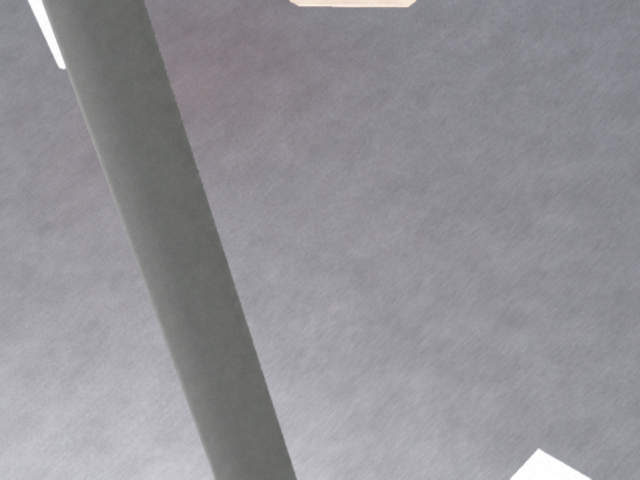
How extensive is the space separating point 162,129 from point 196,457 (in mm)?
1414

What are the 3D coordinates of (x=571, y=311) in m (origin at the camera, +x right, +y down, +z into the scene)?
(0.321, 0.091, 2.217)

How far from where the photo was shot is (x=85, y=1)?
77.6 cm

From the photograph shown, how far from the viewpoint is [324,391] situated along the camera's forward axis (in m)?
2.226

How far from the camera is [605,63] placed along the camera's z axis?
253.1cm

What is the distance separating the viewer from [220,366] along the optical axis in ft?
3.012

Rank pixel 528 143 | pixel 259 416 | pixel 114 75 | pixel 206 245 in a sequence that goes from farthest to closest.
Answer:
pixel 528 143 > pixel 259 416 > pixel 206 245 > pixel 114 75

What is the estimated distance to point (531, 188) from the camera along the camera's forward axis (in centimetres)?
238.9

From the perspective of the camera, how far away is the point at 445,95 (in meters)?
2.569

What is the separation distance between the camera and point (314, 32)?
9.028ft

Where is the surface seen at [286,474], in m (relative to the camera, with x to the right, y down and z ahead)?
(-0.019, 0.133, 0.987)

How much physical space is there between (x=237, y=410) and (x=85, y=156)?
70.09 inches

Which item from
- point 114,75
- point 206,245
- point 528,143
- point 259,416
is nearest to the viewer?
point 114,75

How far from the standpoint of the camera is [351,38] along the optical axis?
2.718 metres

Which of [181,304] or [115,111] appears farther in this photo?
[181,304]

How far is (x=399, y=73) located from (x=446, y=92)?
9.4 cm

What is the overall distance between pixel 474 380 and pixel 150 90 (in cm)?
141.2

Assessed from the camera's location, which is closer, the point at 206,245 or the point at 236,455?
the point at 206,245

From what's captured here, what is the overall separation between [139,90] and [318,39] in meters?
1.944

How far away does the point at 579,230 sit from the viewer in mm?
2312

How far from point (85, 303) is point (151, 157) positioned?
1.641 meters

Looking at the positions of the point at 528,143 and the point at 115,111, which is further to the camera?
the point at 528,143

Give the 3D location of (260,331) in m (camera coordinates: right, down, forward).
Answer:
(-0.080, 0.123, 2.327)
